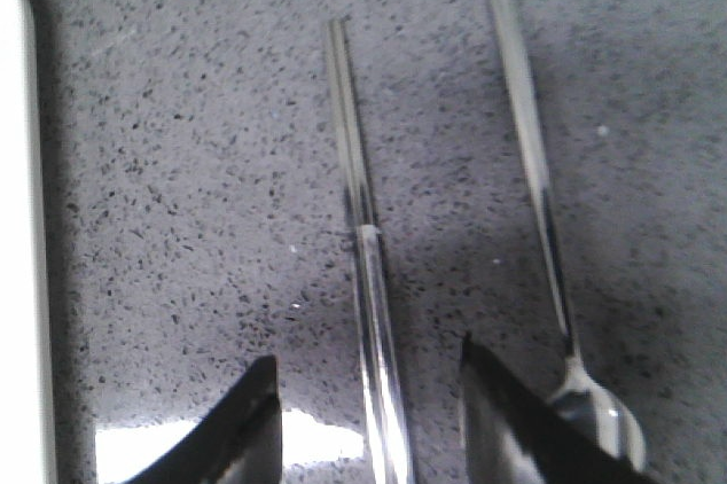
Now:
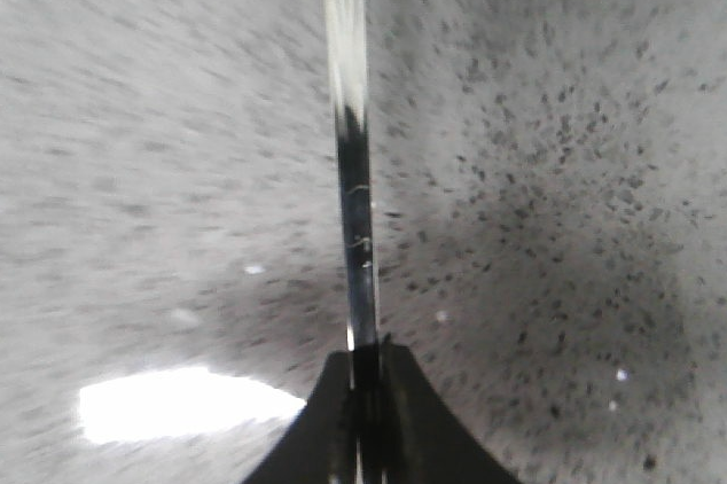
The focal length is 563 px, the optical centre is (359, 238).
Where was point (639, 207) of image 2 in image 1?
[721, 155]
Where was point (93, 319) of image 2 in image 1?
[306, 222]
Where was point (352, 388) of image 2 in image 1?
on the gripper
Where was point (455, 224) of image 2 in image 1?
[584, 162]
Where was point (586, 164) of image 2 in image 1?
[682, 122]
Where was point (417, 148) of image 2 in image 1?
[557, 106]
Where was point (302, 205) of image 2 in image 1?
[469, 144]
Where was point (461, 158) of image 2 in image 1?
[590, 115]
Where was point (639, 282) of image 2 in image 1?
[722, 210]
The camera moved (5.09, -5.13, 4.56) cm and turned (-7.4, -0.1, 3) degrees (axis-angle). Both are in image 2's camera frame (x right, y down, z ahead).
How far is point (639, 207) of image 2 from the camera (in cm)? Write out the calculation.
Match in image 1: (721, 155)
Lens distortion: small
Corrected for the turn = (721, 155) rotated by (7.4, 0.1, -3) degrees = (726, 59)
Parallax in y = 59 - 207 = -148 px
Pixels from centre = 59 - 238 = -179 px
Depth = (focal length × move down - pixels from centre × move ahead) / parallax = (563 × (-5.13) - (-179) × 4.56) / (-148) = (-2888.19 - (-816.24)) / (-148) = -2071.95 / (-148) = 14.0 cm
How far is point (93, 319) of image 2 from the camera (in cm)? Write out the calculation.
Match in image 1: (306, 222)
Lens distortion: small
Corrected for the turn = (306, 222) rotated by (7.4, 0.1, -3) degrees = (304, 151)
Parallax in x = 304 - 93 = 211 px
Pixels from centre = 304 - 359 = -55 px
Depth = (focal length × move right - pixels from centre × move ahead) / parallax = (563 × 5.09 - (-55) × 4.56) / 211 = (2865.67 - (-250.8)) / 211 = 3116.47 / 211 = 14.8 cm
